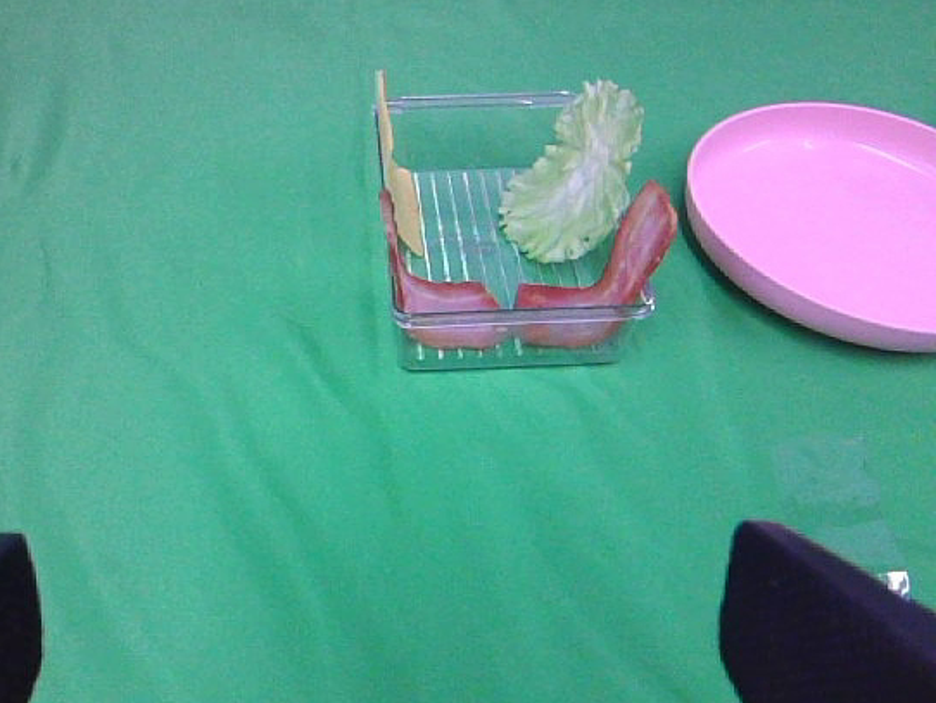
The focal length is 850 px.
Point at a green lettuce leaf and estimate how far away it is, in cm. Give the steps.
Position in the image: (565, 202)
Opposite edges: (525, 253), (637, 102)
Span in the image = √((637 - 525)² + (253 - 102)²) = 188 px
Real span ≈ 10.4 cm
Depth = focal length × real span / span in the image = 850 × 10.4 / 188 = 47.0 cm
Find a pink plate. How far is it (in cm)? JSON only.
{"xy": [810, 194], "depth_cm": 55.6}
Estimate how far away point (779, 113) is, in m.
0.573
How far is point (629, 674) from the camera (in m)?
0.359
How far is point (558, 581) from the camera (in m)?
0.385
